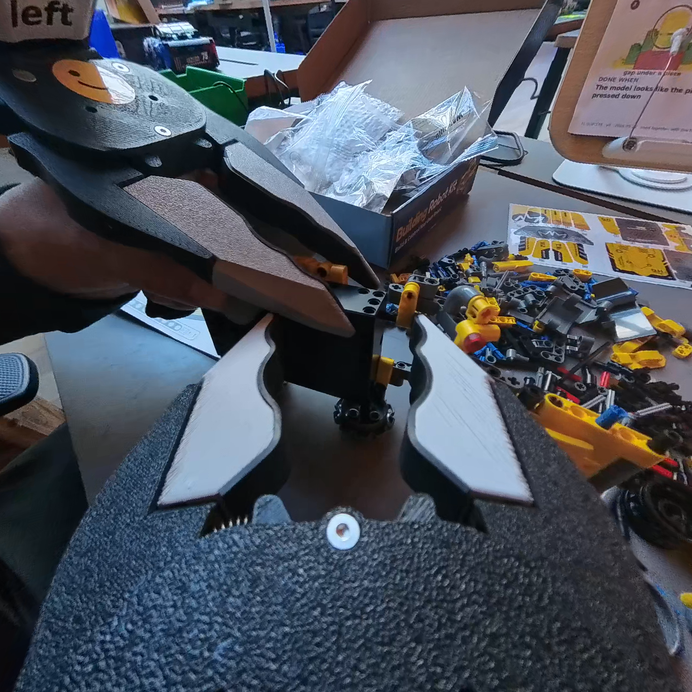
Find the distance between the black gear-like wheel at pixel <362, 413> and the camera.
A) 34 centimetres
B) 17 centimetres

B)

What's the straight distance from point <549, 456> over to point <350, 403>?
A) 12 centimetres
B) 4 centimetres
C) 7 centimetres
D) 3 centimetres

A)

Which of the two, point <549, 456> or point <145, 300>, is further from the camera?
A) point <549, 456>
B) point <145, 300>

B)

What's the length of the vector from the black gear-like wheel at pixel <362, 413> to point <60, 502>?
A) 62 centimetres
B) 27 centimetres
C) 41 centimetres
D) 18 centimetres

B)

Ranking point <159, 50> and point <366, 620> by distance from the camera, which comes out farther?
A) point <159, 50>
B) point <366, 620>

A)

